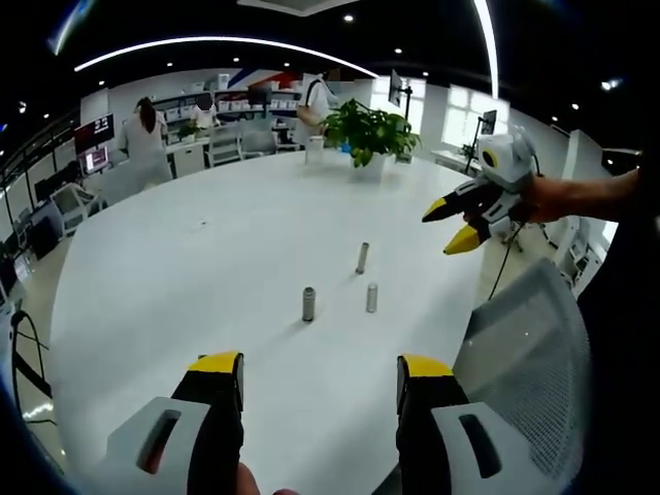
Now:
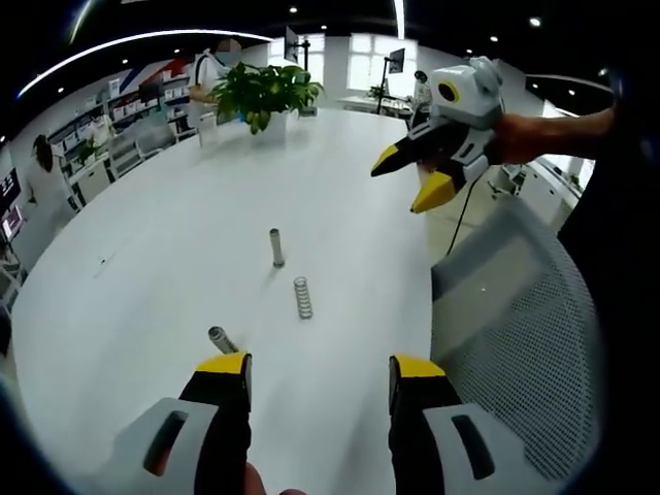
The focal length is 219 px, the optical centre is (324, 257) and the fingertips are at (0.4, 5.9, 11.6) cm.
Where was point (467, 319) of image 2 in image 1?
[492, 361]
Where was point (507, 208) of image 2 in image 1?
[539, 267]
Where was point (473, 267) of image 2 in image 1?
[503, 314]
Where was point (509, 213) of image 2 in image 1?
[540, 271]
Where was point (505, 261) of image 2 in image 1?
[528, 311]
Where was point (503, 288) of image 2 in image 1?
[525, 337]
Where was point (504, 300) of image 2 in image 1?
[524, 349]
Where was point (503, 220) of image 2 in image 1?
[533, 276]
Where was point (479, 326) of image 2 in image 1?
[501, 370]
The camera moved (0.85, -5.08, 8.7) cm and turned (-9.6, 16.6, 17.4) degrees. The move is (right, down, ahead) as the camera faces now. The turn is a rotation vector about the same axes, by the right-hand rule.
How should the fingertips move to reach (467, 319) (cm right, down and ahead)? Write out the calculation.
Match in image 1: (492, 361)
Lens distortion: too large to triangulate
Estimated depth ~ 22.7 cm
Right of the camera ~ 18.1 cm
Down from the camera ~ 7.9 cm
Offset = (right, down, depth) - fingertips = (18.1, 7.9, 22.7) - (0.4, 5.9, 11.6) = (17.7, 2.0, 11.1) cm
Between the fingers? no
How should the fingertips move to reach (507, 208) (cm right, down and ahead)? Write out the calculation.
Match in image 1: (539, 267)
Lens distortion: too large to triangulate
Estimated depth ~ 19.6 cm
Right of the camera ~ 22.8 cm
Down from the camera ~ -6.0 cm
Offset = (right, down, depth) - fingertips = (22.8, -6.0, 19.6) - (0.4, 5.9, 11.6) = (22.4, -11.9, 8.0) cm
Between the fingers? no
